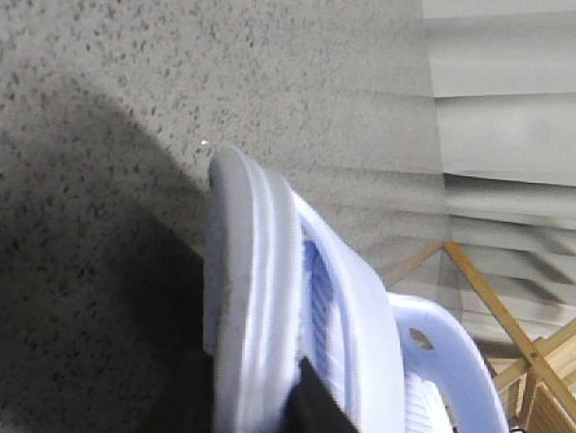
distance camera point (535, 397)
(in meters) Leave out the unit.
0.937
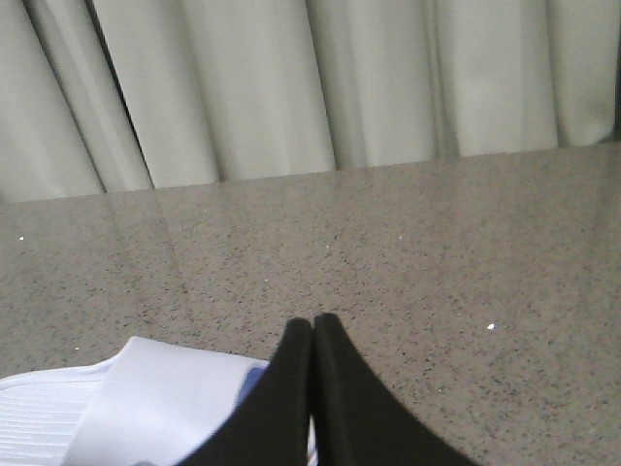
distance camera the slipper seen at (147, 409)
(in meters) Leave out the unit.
0.254
